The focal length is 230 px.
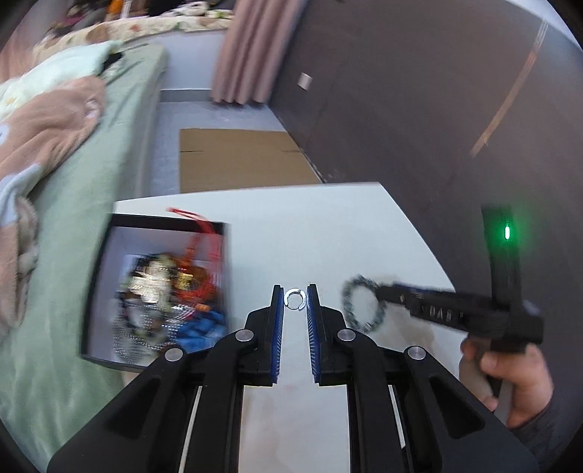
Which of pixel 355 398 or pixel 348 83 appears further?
pixel 348 83

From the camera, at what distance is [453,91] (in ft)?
1.598

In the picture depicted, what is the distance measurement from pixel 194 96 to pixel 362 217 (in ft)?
5.305

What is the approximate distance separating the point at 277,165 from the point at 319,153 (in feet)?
0.773

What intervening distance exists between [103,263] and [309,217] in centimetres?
24.7

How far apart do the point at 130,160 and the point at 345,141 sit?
893 millimetres

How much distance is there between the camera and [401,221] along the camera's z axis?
0.375m

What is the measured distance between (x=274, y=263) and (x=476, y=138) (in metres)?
0.692

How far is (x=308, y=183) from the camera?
1123 millimetres

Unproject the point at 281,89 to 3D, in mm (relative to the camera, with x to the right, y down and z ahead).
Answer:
(-69, -1043, 1388)

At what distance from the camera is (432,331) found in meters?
0.250

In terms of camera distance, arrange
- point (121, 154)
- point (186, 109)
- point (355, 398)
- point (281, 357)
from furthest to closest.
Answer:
point (186, 109) → point (121, 154) → point (281, 357) → point (355, 398)

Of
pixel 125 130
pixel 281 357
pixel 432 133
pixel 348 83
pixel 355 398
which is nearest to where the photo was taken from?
pixel 355 398

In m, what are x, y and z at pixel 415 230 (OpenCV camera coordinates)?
(0.221, -0.010, 0.370)

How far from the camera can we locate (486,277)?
506 millimetres

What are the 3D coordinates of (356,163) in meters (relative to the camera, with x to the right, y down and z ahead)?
(0.284, -0.320, 0.945)

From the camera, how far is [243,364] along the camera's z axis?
2.47 inches

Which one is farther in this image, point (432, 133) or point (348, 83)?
point (348, 83)

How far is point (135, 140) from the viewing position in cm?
38.2

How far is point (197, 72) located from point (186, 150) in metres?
0.748

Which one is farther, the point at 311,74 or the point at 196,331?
the point at 311,74

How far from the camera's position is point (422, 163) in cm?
66.9

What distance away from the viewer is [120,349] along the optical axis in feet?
0.423
